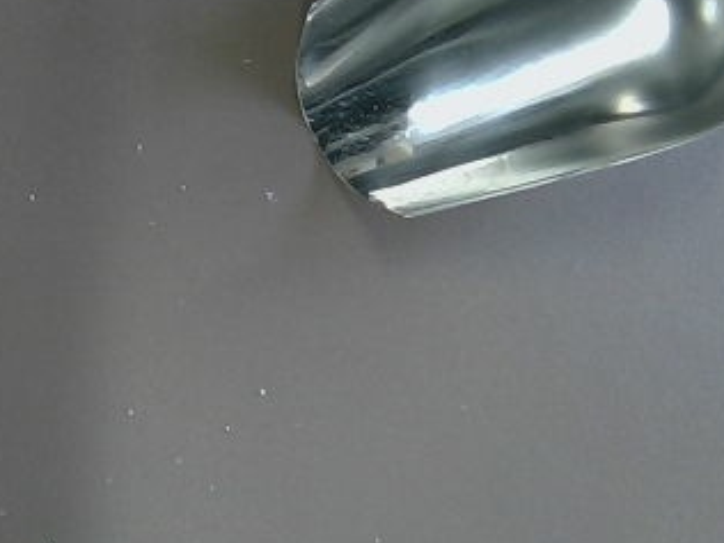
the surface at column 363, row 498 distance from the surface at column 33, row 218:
13.9 centimetres
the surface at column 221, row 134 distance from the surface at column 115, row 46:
4.3 centimetres
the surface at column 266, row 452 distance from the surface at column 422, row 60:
13.3 centimetres
